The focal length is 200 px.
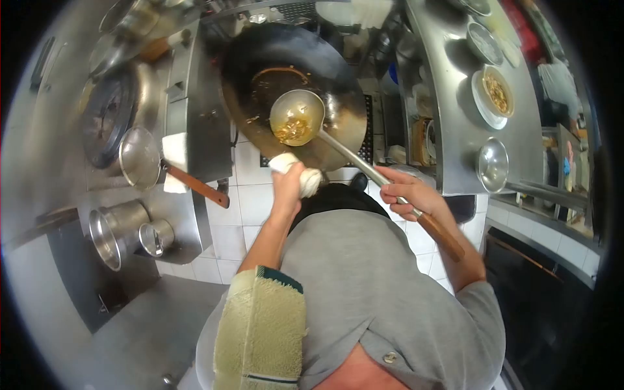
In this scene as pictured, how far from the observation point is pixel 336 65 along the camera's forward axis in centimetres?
52.9

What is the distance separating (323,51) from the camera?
502 millimetres

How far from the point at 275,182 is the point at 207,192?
21.7cm

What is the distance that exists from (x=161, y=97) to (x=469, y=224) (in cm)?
150.8

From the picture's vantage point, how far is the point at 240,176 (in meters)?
1.364

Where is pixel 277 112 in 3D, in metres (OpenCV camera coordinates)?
(-0.061, -0.209, 0.461)

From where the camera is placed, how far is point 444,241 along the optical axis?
0.275 m

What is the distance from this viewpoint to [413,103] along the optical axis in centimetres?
65.2

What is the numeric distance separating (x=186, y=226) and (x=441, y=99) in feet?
2.847

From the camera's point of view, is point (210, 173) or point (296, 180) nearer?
point (296, 180)

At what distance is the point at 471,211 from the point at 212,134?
136.8cm

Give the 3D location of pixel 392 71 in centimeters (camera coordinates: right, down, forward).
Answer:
(43.2, -60.2, 74.1)

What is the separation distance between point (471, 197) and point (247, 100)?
1224 mm

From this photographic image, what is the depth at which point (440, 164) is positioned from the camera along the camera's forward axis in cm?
43.7

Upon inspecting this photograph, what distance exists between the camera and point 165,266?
1719mm

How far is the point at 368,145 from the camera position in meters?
1.241

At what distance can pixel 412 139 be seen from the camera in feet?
2.308

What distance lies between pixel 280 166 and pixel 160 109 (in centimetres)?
61.3

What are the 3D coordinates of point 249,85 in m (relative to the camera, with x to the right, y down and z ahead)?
(-0.135, -0.285, 0.438)
